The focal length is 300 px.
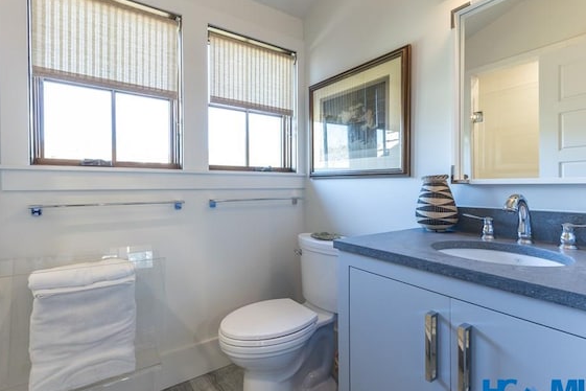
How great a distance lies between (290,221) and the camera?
7.13 ft

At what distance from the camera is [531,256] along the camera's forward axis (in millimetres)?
1076

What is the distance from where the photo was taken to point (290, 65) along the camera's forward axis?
2.18 meters

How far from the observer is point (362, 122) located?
1781 millimetres

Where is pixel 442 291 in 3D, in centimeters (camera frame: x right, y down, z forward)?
(42, 27, 87)

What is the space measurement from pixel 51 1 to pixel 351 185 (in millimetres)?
1815

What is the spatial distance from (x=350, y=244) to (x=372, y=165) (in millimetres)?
722

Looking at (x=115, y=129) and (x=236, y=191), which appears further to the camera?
(x=236, y=191)

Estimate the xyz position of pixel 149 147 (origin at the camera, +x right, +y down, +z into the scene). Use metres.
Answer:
(-0.82, -0.27, 1.65)

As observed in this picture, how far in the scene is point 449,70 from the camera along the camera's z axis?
137 centimetres

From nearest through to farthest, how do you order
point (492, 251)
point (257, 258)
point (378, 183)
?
1. point (492, 251)
2. point (378, 183)
3. point (257, 258)

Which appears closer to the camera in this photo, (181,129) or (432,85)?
(432,85)

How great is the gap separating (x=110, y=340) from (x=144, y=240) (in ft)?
1.63

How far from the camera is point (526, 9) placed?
1.17 m

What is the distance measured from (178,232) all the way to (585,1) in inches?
78.3

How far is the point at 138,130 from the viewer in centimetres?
161

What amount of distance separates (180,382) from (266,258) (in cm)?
86

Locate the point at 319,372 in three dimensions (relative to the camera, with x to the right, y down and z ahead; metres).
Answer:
(0.14, 0.96, 1.64)

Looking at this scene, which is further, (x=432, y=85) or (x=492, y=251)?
(x=432, y=85)

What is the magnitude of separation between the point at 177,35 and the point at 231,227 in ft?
3.93

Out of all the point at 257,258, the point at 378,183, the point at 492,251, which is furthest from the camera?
the point at 257,258

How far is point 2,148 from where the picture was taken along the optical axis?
1.22 meters

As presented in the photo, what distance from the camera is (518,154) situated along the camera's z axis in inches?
47.4
